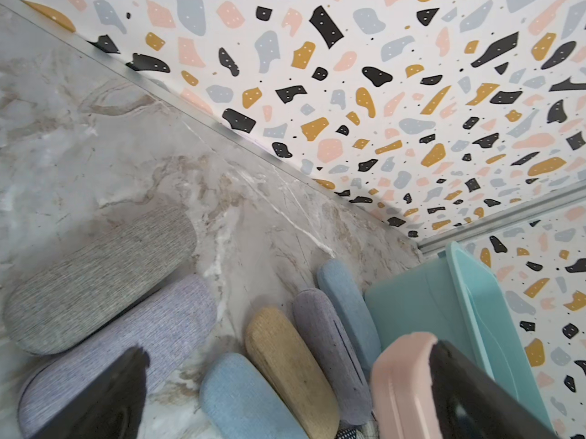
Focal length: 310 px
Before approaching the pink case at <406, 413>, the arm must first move 2.7 in to the right and 4.0 in down.
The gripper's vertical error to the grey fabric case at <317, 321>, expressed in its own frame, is 8.8 in down.
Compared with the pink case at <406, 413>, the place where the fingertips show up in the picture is higher.
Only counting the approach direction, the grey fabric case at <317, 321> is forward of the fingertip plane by 8.1 in.
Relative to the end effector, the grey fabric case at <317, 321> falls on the right.
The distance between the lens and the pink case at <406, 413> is 7.0 in.
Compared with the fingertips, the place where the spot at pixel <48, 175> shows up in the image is higher.
